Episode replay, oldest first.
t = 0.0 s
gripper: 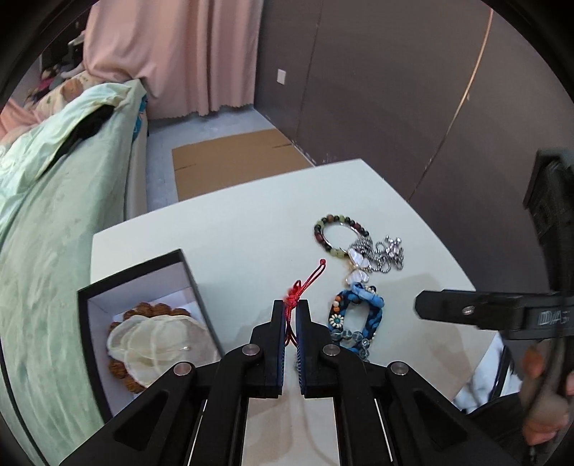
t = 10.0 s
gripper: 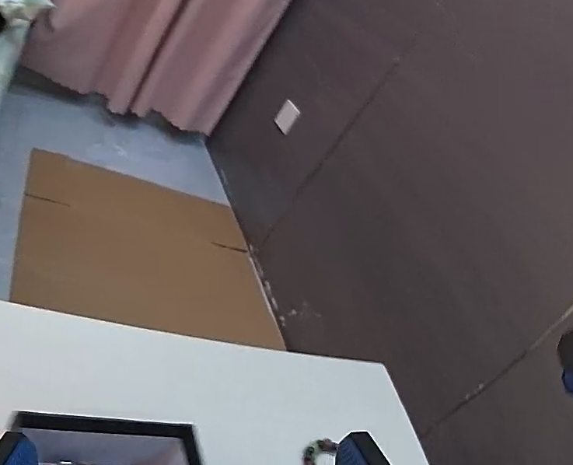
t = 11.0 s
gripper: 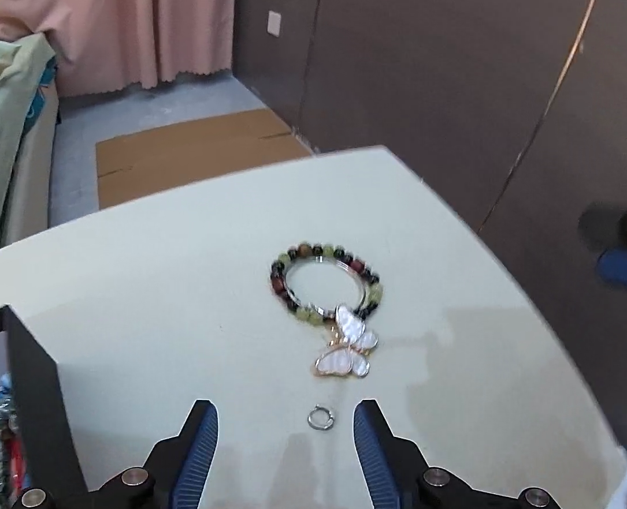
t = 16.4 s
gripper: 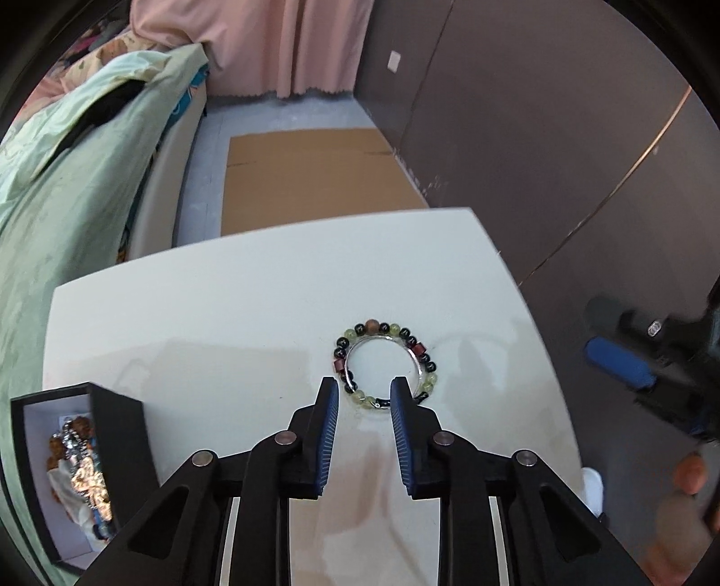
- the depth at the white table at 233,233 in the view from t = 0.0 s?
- 23.5 cm or so.
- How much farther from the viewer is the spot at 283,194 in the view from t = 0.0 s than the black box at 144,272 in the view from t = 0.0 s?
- Approximately 13.6 cm.
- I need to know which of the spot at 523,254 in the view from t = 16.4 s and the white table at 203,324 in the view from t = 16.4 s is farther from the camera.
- I'd go with the spot at 523,254 in the view from t = 16.4 s.
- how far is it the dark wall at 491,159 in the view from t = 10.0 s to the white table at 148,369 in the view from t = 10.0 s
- Straight line: 79.5 cm.
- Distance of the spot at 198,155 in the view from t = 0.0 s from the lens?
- It's roughly 103.7 cm from the lens.
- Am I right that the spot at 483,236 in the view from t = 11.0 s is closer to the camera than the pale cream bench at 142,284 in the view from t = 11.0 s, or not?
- no
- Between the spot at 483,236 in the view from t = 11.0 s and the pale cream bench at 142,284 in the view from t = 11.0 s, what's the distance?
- About 63.3 cm.
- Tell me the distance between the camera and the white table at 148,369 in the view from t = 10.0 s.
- The white table at 148,369 in the view from t = 10.0 s sits about 33.3 cm away.
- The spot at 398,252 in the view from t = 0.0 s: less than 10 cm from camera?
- no
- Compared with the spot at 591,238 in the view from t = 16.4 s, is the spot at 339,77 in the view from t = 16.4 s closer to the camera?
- no
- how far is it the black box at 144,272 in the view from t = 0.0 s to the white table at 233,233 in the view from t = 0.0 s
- approx 11.1 cm
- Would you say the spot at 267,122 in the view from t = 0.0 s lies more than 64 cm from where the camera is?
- yes
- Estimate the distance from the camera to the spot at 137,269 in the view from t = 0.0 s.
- Around 13.8 cm.
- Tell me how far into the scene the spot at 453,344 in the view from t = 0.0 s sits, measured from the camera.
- 18.0 cm, roughly.
